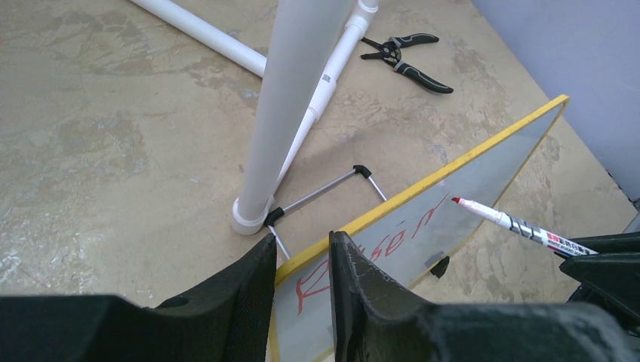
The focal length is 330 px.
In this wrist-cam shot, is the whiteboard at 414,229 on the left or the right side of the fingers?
right
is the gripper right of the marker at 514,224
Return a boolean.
False
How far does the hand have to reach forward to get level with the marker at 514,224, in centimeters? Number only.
4.2
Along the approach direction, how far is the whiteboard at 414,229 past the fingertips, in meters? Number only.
0.045
